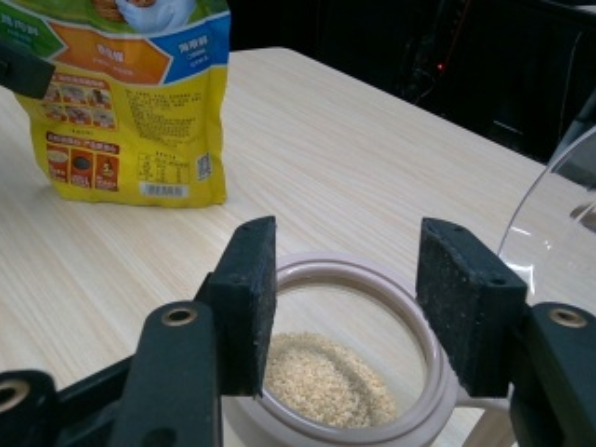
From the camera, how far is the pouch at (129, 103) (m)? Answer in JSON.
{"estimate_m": 0.260}
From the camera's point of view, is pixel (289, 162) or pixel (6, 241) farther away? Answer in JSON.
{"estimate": "pixel (289, 162)"}
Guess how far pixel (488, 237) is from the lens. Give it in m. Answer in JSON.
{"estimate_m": 0.350}
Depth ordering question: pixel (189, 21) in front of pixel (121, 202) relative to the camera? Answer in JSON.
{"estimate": true}
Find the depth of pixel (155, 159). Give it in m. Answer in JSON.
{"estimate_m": 0.286}
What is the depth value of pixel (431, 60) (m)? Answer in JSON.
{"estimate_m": 1.983}
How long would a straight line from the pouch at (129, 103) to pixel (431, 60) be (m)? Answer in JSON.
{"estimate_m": 2.026}
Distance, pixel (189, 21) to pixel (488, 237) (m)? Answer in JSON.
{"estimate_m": 0.289}
